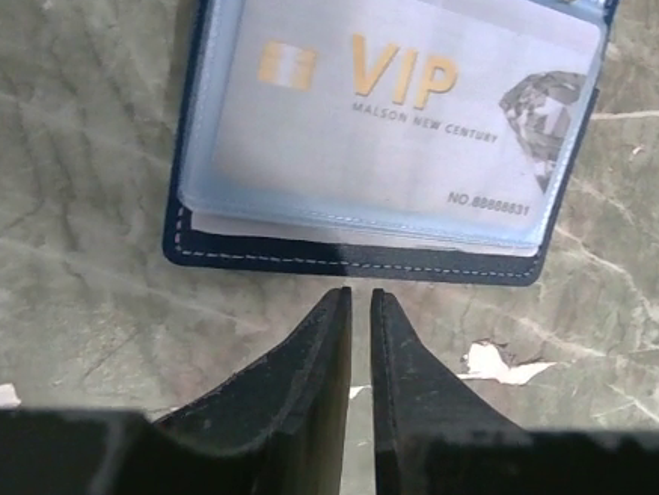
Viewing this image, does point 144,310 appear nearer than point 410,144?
No

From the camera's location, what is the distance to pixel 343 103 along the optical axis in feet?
0.415

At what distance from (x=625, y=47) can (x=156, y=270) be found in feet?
0.443

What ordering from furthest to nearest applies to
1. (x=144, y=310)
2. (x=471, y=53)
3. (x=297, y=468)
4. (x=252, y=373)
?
(x=144, y=310)
(x=471, y=53)
(x=252, y=373)
(x=297, y=468)

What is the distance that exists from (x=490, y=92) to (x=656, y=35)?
2.82 inches

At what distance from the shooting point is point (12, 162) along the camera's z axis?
0.137 meters

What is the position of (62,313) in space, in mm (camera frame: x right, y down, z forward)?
(-59, 15, 151)

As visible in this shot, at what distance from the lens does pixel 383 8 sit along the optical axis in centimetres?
11.8

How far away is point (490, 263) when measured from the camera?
177mm

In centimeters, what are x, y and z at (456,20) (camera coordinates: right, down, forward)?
(2.5, -4.4, 12.3)

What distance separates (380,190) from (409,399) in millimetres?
69

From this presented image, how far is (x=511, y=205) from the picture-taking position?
16.3cm

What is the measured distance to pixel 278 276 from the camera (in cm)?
16.3

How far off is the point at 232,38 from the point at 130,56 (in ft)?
0.082

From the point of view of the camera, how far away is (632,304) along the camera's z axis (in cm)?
20.6

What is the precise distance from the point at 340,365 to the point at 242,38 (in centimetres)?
6.5

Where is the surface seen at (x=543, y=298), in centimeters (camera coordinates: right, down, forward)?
(6.5, 1.5, 19.3)

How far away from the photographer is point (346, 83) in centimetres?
12.4

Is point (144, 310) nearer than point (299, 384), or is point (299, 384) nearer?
point (299, 384)

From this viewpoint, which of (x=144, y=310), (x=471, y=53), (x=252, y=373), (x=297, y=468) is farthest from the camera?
(x=144, y=310)

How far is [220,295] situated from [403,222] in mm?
48

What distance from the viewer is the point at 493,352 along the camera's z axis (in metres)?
0.195

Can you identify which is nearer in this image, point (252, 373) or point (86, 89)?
point (252, 373)
